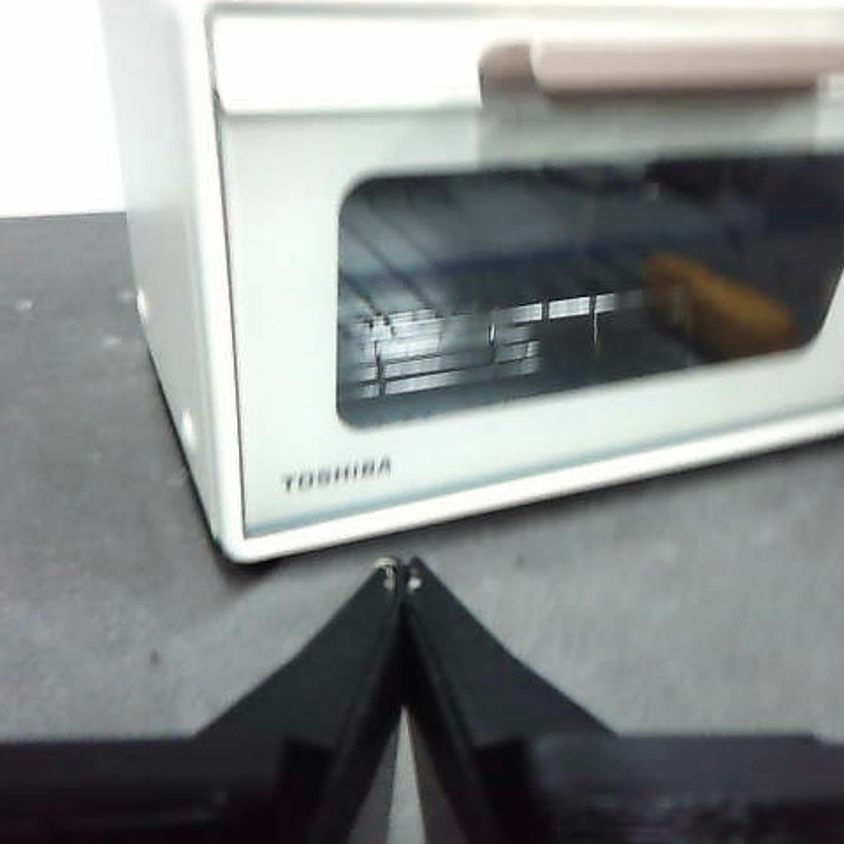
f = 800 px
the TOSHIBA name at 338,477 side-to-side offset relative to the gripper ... 2.3 cm to the left.
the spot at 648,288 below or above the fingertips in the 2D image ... Above.
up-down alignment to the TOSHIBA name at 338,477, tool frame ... 4.5 cm down.
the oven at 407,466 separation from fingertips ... 16.8 cm.
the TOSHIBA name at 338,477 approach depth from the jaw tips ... 15.1 cm.
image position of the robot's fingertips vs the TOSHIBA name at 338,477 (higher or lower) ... Lower.
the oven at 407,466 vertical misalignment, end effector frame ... 4.6 cm down.
